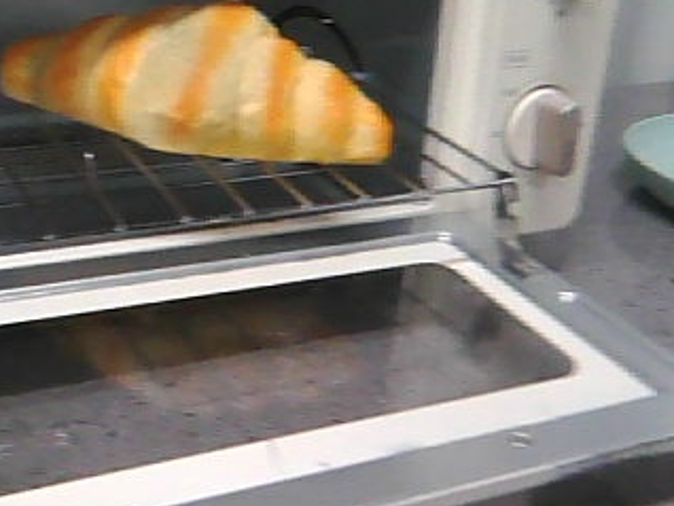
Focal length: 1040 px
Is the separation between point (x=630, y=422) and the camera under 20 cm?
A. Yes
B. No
B. No
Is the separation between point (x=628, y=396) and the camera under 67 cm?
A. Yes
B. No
A. Yes
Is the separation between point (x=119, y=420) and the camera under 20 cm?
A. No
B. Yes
A. No
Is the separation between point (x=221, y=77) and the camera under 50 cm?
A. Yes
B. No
A. Yes
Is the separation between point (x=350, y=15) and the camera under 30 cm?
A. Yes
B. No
B. No
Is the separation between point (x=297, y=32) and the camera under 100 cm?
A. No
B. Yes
B. Yes
